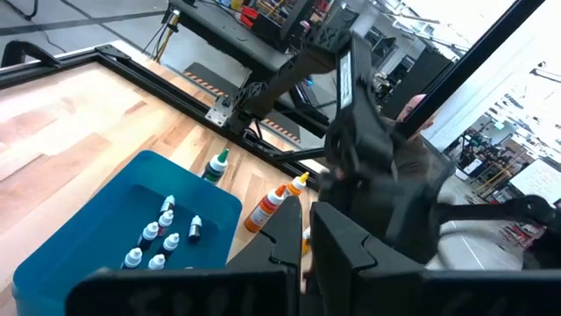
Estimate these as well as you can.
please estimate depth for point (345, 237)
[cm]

7.3 centimetres

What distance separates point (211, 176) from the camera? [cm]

64.0 centimetres

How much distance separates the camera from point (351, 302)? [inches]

2.5 inches

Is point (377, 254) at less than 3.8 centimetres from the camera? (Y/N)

N

